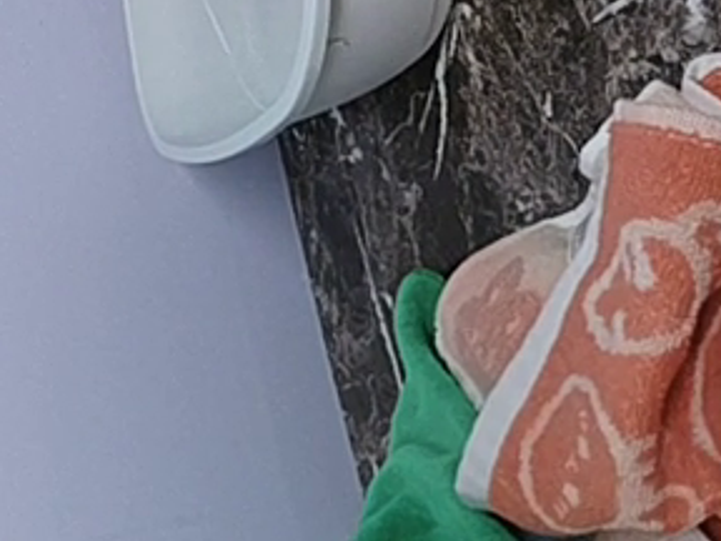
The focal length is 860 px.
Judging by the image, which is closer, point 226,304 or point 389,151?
point 389,151

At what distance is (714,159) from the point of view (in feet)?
0.620

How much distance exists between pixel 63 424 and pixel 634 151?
39.8 centimetres

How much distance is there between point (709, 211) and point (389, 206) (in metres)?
0.248

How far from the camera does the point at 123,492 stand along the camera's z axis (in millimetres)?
499

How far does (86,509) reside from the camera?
0.488 metres

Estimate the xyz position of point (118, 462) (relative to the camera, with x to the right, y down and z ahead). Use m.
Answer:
(-0.148, 0.114, 0.501)

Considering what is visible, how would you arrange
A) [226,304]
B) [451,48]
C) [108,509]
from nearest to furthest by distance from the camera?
[451,48]
[108,509]
[226,304]

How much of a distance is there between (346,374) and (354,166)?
129 mm

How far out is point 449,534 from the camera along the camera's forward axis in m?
0.304

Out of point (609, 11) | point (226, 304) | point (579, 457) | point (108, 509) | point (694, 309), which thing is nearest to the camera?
point (694, 309)

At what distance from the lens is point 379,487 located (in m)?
0.360

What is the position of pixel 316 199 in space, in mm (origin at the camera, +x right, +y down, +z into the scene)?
(-26, -42, 503)

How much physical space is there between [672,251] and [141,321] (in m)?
0.390

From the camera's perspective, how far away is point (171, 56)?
51.6cm

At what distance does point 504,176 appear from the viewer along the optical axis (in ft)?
1.114

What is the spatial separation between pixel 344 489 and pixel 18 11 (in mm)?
382

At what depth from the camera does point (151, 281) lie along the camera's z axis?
0.528 meters

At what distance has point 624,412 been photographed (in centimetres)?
20.2

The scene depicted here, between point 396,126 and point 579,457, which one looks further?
point 396,126

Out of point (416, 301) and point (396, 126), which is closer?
point (416, 301)

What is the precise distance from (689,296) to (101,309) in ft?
1.306

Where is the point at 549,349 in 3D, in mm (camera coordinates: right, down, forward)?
(56, 23, 248)
